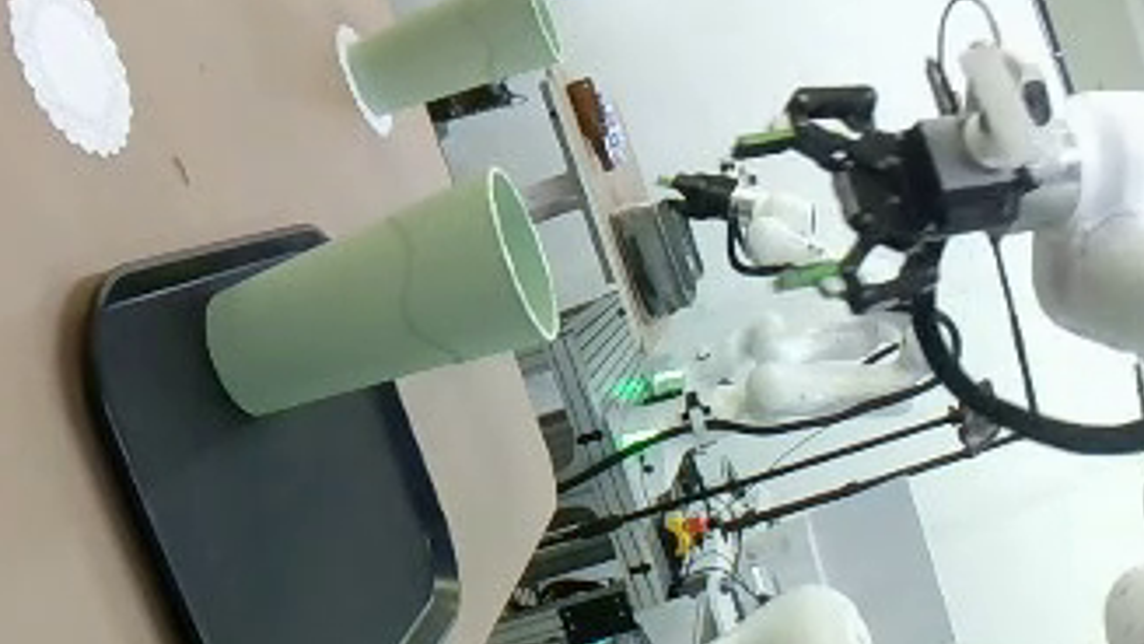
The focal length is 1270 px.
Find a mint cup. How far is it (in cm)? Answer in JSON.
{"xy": [439, 288], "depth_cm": 54.6}
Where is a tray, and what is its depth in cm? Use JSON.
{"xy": [292, 526], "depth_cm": 63.9}
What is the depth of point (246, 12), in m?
0.804
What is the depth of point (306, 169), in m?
0.837
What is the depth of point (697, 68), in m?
3.300
